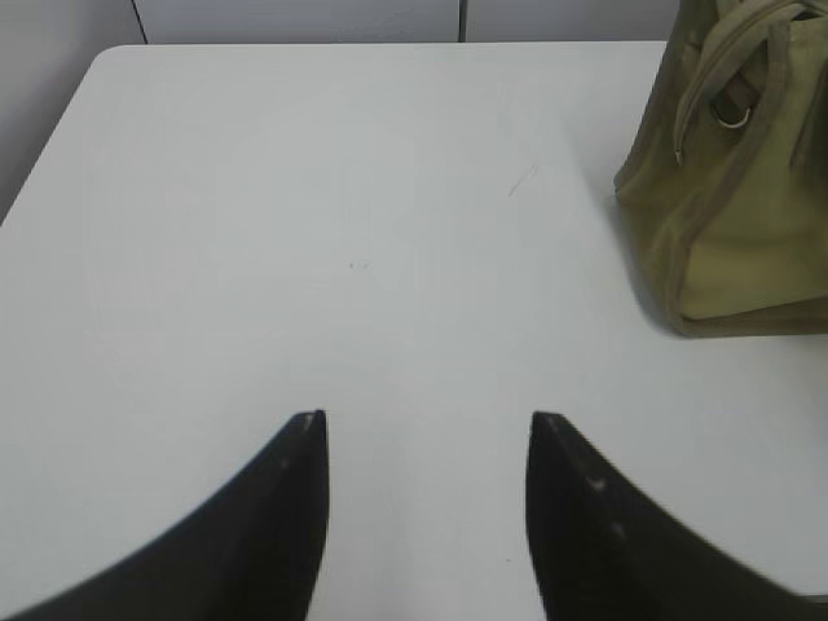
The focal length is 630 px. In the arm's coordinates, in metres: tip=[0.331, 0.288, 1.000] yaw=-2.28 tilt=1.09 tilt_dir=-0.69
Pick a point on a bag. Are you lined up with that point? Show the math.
Bag: pixel (738, 170)
Going straight down, the gripper lands: below the image
Error right in the image ~ 0.164 m
Error up in the image ~ 0.217 m
Image right, in the arm's axes = (cos(yaw), sin(yaw)) = (cos(-2.28), sin(-2.28)) = (-0.651, -0.759)
Image up, in the arm's axes = (-sin(yaw), cos(yaw)) = (0.759, -0.651)
Move = error right * image right + error up * image up = 0.164 * (-0.651, -0.759) + 0.217 * (0.759, -0.651) = (0.058, -0.266) m
New position = tip + move = (0.331, 0.288) + (0.058, -0.266) = (0.389, 0.022) m
Length of the move = sqrt(0.058**2 + (-0.266)**2) = 0.272 m
Lined up (within 0.02 m)? 0.272 >= 0.02, so no
